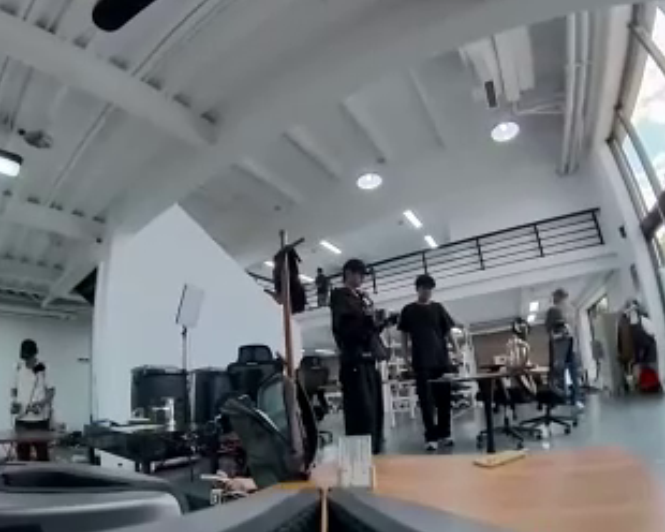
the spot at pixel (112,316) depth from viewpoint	9 feet.
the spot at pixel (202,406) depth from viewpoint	10 feet.
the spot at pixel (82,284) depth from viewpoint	12 feet.
